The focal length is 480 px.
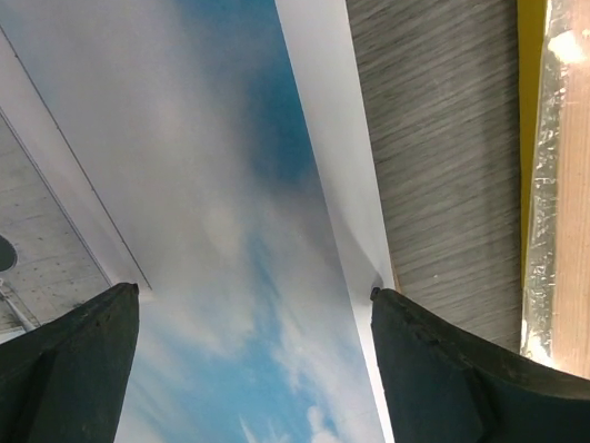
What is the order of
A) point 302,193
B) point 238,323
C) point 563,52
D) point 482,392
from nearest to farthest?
point 482,392 → point 563,52 → point 302,193 → point 238,323

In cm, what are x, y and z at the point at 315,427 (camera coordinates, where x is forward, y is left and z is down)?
(20.3, -0.8, 8.8)

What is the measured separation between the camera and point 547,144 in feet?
0.415

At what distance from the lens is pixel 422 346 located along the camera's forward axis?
102mm

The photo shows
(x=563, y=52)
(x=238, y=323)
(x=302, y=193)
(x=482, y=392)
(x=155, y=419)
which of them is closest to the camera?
(x=482, y=392)

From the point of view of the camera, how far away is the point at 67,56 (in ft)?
0.360

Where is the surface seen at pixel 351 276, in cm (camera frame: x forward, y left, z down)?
(15.3, -1.8, 1.8)

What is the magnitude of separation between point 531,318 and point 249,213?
102 mm

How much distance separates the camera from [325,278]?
0.505ft

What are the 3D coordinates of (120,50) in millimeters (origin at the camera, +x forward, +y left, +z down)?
(110, 41, -40)

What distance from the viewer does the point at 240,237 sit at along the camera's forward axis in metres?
0.143

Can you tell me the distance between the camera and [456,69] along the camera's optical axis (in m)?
0.118

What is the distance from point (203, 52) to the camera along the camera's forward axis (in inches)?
4.39

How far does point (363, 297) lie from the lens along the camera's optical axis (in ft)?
0.523

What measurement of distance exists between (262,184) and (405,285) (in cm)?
6.1

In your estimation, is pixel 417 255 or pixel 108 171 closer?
pixel 108 171

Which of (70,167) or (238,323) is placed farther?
(238,323)

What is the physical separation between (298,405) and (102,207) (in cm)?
11.3

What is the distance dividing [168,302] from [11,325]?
0.059 metres

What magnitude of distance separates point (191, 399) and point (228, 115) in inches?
4.80

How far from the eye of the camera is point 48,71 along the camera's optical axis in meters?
0.111

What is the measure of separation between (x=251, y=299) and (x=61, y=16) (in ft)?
0.319
